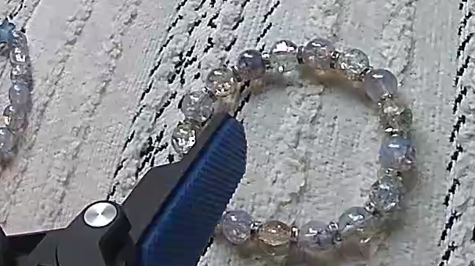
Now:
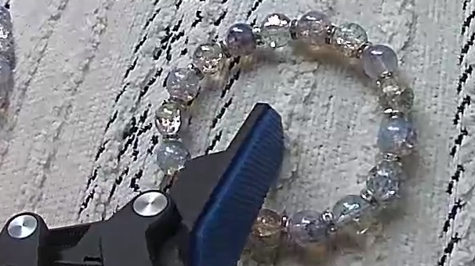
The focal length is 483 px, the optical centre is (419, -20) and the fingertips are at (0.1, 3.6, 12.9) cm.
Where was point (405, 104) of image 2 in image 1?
[404, 123]
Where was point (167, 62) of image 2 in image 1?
[181, 85]
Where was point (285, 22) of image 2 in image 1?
[292, 48]
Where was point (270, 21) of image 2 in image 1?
[278, 47]
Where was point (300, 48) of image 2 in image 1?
[307, 73]
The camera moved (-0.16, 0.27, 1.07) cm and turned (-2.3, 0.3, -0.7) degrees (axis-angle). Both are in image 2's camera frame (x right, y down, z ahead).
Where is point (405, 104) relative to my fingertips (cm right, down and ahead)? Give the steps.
Same point in image 1: (404, 123)
Lens distortion: small
Without the rotation = (404, 123) rotated by (2.3, -0.3, 0.7) degrees = (400, 102)
Parallax in x = 400 - 405 = -5 px, too small to triangulate
Depth ≈ 12.5 cm
Right of the camera = (x - centre x) · depth / focal length = (405 - 419) · 12.5 / 483 = -0.4 cm
Down from the camera = (y - centre y) · depth / focal length = (104 - (-20)) · 12.5 / 483 = 3.2 cm
From the fingertips = (right, down, depth) - fingertips = (-0.4, 3.2, 12.5) - (0.1, 3.6, 12.9) = (-0.5, -0.4, -0.4) cm
Is that point where the fingertips would close? yes
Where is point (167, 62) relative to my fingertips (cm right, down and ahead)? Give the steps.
Same point in image 1: (181, 85)
Lens distortion: too large to triangulate
Depth ≈ 13.8 cm
Right of the camera ≈ -8.1 cm
Down from the camera ≈ 2.6 cm
From the fingertips = (right, down, depth) - fingertips = (-8.1, 2.6, 13.8) - (0.1, 3.6, 12.9) = (-8.2, -1.0, 0.9) cm
Is that point where the fingertips would close? no
